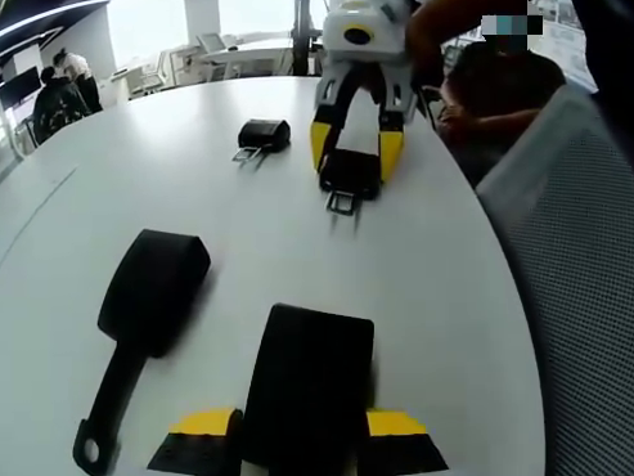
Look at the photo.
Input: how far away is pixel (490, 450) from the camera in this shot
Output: Approximately 0.094 meters.
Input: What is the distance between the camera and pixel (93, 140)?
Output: Approximately 0.365 meters.
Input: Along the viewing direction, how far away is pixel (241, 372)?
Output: Approximately 0.124 meters.
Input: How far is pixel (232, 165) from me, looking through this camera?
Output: Approximately 0.263 meters.
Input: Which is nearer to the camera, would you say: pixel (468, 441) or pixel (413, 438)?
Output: Pixel (413, 438).
